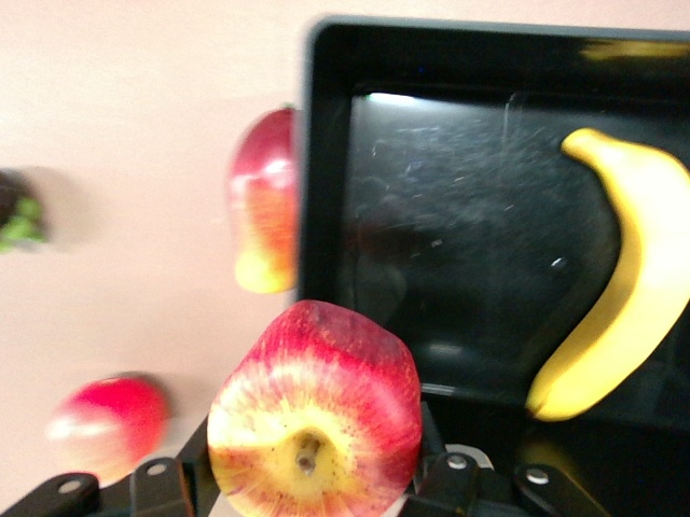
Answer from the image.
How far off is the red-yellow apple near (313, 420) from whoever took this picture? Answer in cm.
11.7
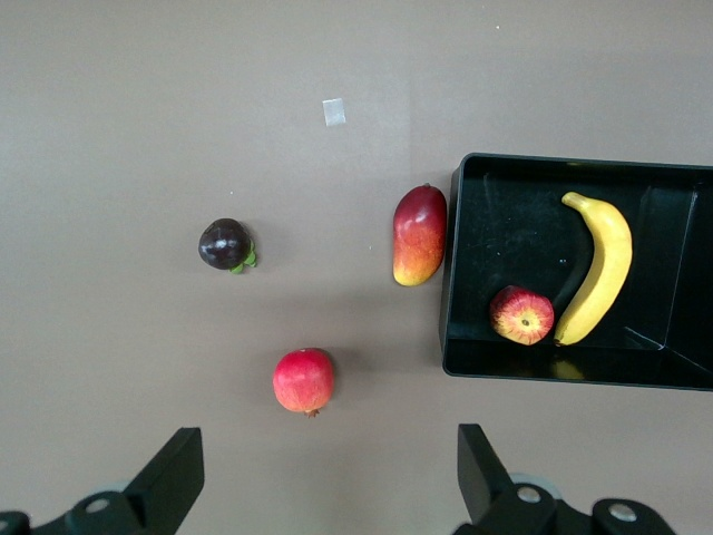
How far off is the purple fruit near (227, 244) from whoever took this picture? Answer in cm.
50.9
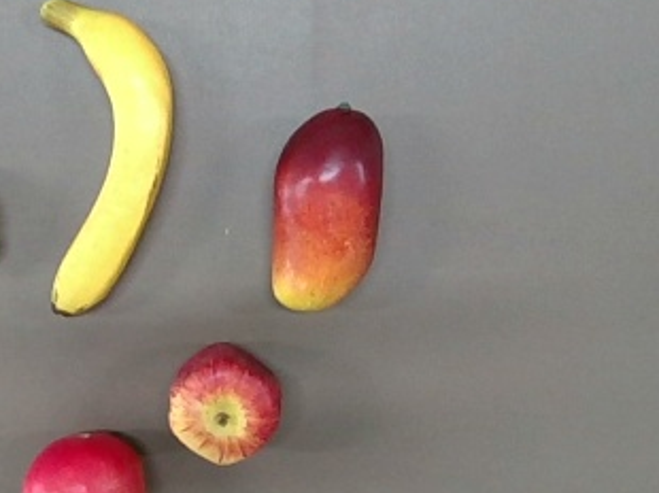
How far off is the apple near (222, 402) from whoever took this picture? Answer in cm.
47.5
